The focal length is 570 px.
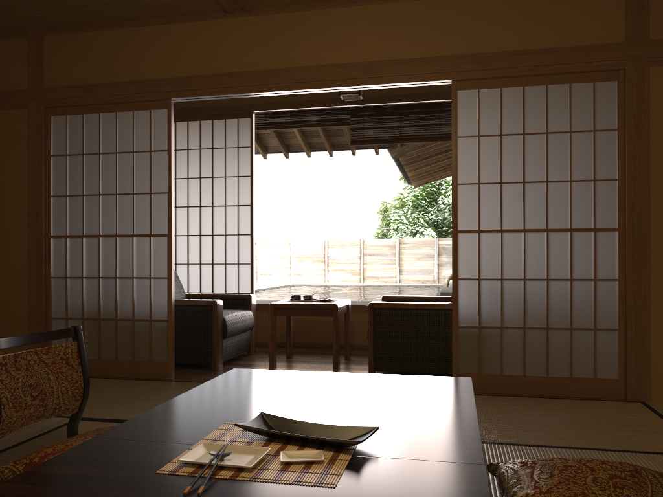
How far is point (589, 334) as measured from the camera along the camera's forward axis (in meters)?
6.57

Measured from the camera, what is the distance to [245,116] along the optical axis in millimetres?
5624

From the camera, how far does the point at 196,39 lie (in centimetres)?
391

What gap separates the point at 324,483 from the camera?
1.18 meters

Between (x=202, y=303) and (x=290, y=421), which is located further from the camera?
(x=202, y=303)

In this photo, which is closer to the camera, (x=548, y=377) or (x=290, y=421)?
(x=290, y=421)

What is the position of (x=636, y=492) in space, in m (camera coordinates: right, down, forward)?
(0.86, 0.66, 1.62)

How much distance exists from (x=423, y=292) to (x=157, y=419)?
7350mm

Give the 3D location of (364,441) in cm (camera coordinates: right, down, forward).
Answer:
(8, 46, 146)

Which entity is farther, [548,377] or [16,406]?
[548,377]

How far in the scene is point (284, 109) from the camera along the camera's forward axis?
217 inches

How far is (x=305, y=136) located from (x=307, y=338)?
2690 mm

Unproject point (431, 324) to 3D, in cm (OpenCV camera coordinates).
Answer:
(68, 44, 392)

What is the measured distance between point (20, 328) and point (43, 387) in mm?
2274

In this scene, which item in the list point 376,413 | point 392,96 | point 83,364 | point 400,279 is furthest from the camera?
point 400,279

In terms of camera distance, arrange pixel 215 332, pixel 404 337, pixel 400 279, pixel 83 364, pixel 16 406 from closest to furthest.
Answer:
1. pixel 16 406
2. pixel 83 364
3. pixel 404 337
4. pixel 215 332
5. pixel 400 279

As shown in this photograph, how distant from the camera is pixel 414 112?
17.5 ft

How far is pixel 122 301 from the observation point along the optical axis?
6839 mm

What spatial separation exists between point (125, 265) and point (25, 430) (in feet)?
16.1

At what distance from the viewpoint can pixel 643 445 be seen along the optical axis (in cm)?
253

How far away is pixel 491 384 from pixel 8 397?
2607 millimetres

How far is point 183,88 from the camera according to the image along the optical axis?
3910 mm

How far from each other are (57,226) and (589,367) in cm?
678
